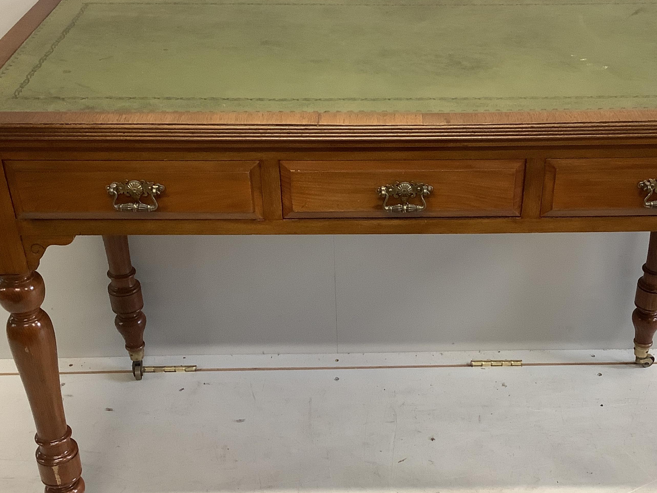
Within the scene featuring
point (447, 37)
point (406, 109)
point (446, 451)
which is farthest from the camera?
point (446, 451)

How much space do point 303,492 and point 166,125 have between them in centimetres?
106

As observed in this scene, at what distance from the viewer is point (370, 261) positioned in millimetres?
2558

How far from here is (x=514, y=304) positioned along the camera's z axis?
263 centimetres

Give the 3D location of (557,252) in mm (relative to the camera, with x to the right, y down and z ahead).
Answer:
(662, 17, 2537)

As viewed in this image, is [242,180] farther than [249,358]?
No

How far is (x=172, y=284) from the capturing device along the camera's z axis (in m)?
2.62

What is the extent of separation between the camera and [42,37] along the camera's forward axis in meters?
1.99

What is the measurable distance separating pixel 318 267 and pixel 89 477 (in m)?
0.83

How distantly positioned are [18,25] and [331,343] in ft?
4.07

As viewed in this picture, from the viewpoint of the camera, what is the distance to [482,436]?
2.38 metres

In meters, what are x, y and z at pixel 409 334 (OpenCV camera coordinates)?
(0.25, 0.27, 2.68)

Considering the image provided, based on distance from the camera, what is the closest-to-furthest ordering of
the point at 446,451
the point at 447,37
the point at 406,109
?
the point at 406,109, the point at 447,37, the point at 446,451

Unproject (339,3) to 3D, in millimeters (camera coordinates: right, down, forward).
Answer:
(29, -579, 2144)

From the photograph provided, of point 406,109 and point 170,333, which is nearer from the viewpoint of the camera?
point 406,109

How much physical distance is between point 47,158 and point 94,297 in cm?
105

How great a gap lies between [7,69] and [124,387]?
110 cm

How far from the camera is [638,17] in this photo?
2.02 metres

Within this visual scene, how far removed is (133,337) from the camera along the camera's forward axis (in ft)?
8.53

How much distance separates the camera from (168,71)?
181 cm

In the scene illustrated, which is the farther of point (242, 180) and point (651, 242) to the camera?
point (651, 242)

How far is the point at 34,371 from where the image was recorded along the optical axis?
189cm

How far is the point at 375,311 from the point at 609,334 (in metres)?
0.72
